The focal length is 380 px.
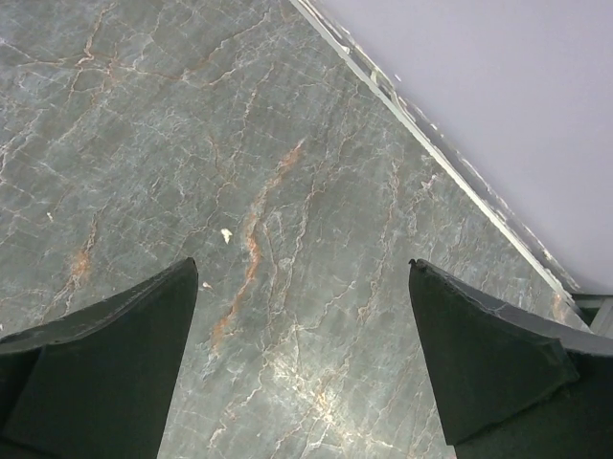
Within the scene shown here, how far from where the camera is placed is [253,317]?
10.33 inches

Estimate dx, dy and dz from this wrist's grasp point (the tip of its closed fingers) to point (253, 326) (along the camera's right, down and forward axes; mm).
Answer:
(-35, 50, 112)

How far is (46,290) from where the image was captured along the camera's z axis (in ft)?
0.76

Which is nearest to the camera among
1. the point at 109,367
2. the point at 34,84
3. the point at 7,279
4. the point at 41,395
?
the point at 41,395

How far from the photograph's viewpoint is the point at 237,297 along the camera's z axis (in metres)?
0.26

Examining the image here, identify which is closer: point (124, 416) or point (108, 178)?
point (124, 416)

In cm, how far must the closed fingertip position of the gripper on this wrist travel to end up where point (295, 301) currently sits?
12.9

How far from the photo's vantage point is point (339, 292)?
0.28 m

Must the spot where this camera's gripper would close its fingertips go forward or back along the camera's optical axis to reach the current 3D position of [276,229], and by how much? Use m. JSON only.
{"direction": "forward", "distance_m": 0.130}

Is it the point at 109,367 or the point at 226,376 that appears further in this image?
the point at 226,376

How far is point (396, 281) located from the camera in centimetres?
29.9

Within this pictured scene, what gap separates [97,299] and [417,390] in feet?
0.78

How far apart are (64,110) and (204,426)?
0.23 metres

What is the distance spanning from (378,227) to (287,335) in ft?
0.37

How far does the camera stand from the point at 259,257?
272 millimetres

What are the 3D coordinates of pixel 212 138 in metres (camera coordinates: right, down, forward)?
(-0.071, -0.069, 0.279)

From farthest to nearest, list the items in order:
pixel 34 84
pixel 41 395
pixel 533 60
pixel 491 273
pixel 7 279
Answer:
pixel 491 273, pixel 533 60, pixel 34 84, pixel 7 279, pixel 41 395

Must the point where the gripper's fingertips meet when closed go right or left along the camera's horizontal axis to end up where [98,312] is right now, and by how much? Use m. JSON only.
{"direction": "left", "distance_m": 0.050}

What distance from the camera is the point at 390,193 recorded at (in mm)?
313

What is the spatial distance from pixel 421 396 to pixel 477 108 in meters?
0.26

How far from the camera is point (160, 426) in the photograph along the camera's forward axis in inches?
4.48

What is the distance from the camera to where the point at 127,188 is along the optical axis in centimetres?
25.6

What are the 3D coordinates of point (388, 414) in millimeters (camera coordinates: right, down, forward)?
(61, 137, 276)

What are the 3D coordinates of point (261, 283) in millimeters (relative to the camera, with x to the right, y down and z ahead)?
(-32, 38, 269)

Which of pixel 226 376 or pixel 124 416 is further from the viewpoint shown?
pixel 226 376

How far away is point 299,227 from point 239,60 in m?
0.14

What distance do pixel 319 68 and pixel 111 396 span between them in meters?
0.30
